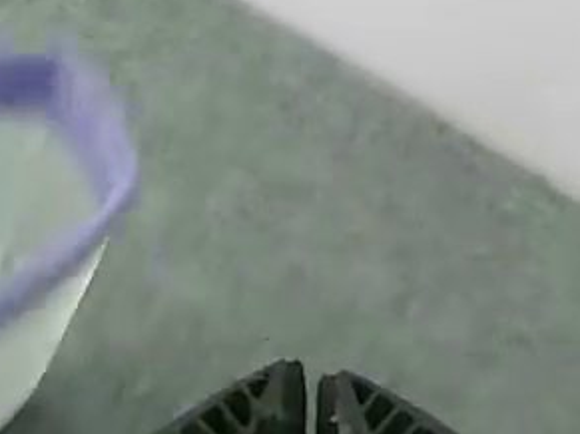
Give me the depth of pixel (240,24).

443mm or so.

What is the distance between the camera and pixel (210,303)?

363mm, roughly.

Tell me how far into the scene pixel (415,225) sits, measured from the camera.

406mm or so.

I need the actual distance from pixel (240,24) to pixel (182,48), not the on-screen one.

I get 34mm.

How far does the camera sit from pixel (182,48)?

Its depth is about 426mm.

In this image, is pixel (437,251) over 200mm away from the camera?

yes

